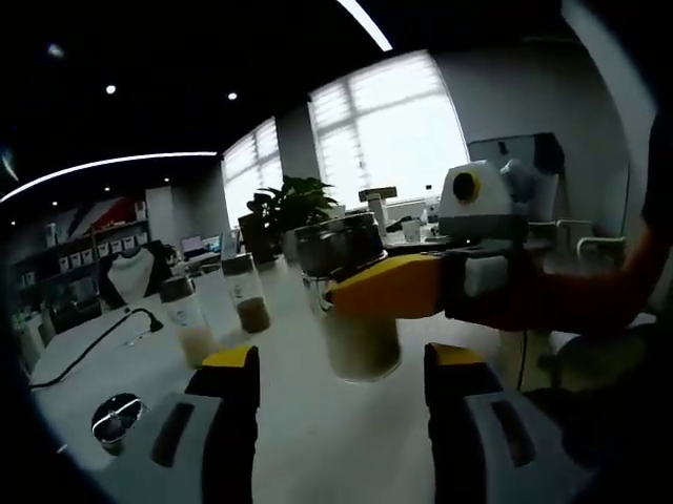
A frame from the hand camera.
Q: Which one's nearer, pixel column 419, row 384 or pixel column 312, row 117?
A: pixel column 419, row 384
Q: What's the camera-distance offset of pixel column 258, row 149 beyond pixel column 430, row 100?
A: 1.37 m
Q: What is the range offset of pixel column 345, row 176 behind pixel column 425, row 87?
A: 0.75 m
Q: What's the depth of pixel column 344, row 303 in this frame?
A: 0.08 m
